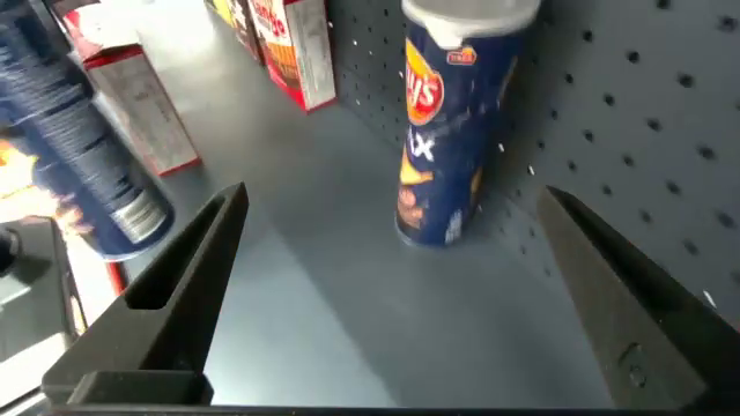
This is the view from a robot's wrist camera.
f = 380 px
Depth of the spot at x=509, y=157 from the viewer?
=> 0.296 m
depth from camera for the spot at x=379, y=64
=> 0.375 m
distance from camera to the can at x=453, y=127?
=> 0.241 m
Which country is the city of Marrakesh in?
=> Marrakesh is in Morocco.
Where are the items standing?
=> They are on a smooth grey shelf with a perforated back panel.
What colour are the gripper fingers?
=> Black or dark grey.
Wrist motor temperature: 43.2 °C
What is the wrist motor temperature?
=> The wrist motor temperature is 43.2 °C.
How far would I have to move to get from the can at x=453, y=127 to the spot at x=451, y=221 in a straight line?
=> 0.106 m
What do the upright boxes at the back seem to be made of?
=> They seem to be made of thin cardboard.
